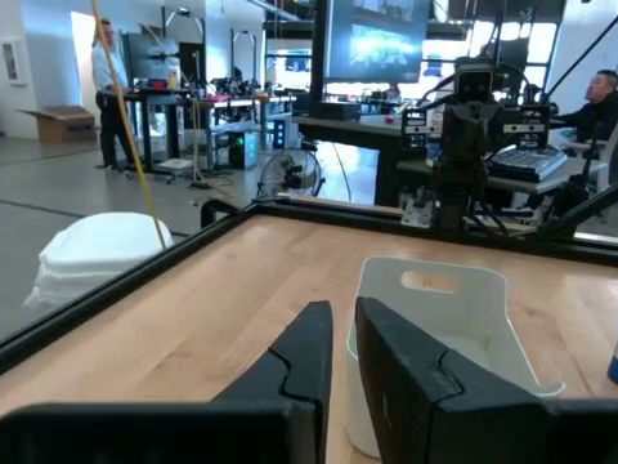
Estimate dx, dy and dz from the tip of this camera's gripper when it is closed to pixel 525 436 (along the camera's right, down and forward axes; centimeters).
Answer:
(1.2, -0.1, -7.1)

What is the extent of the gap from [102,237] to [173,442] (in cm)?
137.0

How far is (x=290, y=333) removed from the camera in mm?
83

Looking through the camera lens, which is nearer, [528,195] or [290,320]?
[290,320]

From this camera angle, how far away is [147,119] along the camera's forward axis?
13.720 feet

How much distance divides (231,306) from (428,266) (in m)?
0.23

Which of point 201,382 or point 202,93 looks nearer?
point 201,382

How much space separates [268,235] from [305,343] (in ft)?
2.16

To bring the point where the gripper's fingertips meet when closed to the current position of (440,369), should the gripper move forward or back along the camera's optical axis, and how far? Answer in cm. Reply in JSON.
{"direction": "back", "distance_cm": 4.2}

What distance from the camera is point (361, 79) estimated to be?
1352 millimetres

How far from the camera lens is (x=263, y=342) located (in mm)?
429

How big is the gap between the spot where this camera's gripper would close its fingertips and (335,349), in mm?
328

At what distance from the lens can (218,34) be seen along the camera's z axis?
15.964ft

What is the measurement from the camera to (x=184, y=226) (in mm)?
3014

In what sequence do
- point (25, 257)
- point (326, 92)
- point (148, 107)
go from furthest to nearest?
point (148, 107) → point (25, 257) → point (326, 92)

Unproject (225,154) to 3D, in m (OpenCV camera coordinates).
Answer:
(-0.930, -0.867, 4.649)

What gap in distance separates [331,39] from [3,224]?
3042 mm

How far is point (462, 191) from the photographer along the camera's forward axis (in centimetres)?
72.2

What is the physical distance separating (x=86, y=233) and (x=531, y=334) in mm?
1265

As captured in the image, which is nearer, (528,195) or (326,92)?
(528,195)

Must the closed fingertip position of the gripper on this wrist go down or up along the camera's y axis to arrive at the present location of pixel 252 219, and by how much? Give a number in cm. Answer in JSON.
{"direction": "up", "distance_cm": 4.4}

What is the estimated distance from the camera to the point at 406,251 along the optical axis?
68.0 cm

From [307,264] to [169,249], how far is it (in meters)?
0.20

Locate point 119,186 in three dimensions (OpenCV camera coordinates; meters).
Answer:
(-1.899, -0.456, 4.123)

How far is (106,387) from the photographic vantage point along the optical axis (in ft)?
1.16

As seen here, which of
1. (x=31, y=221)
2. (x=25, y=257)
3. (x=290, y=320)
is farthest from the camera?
(x=31, y=221)

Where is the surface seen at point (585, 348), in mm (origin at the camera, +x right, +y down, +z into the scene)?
(293, 124, 442)
